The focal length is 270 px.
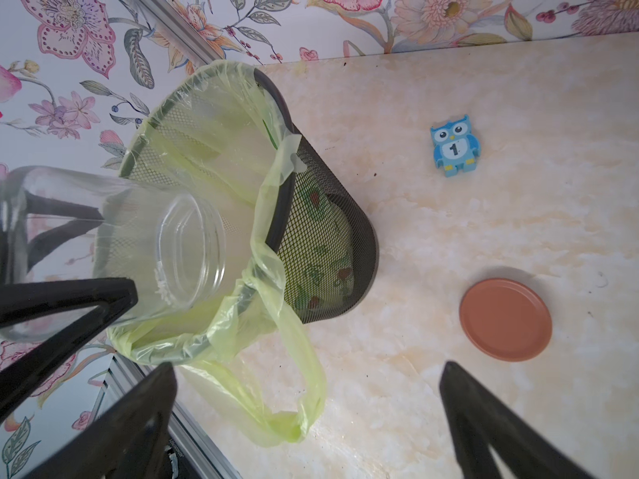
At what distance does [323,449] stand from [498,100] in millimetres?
502

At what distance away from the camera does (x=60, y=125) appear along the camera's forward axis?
0.475 metres

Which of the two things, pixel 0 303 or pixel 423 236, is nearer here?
pixel 0 303

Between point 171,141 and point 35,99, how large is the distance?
1.331 ft

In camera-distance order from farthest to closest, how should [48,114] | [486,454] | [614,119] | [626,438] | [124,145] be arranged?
[124,145], [48,114], [614,119], [626,438], [486,454]

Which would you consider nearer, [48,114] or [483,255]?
[483,255]

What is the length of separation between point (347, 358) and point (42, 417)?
2.345 ft

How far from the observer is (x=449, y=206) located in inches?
14.41

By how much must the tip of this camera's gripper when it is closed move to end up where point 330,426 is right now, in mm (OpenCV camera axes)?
(19, 195, 286)

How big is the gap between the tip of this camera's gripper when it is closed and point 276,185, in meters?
0.100

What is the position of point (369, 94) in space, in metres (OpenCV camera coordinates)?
(0.086, -0.235, 0.461)

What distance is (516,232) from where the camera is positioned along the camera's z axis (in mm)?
326

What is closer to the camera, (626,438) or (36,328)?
(36,328)

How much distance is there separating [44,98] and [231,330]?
1.971 feet

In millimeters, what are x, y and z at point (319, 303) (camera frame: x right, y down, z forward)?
(0, 60, 276)

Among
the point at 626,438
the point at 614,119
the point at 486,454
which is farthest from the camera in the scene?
the point at 614,119

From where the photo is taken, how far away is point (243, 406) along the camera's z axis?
22.2cm

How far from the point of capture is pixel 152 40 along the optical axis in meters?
0.553

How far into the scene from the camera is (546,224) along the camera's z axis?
315 millimetres

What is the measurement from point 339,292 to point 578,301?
0.245 m

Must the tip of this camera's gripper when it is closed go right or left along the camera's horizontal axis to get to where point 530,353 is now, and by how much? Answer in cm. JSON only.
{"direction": "right", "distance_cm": 21.9}

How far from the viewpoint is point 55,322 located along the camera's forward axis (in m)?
0.113

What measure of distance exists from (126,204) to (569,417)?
0.413 metres

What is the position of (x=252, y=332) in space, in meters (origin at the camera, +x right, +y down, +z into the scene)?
(-0.045, 0.057, 0.178)

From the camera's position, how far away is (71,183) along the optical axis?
12.3cm

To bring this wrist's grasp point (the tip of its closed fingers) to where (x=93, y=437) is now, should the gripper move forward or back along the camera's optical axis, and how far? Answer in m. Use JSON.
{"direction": "back", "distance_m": 0.034}

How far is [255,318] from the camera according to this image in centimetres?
17.0
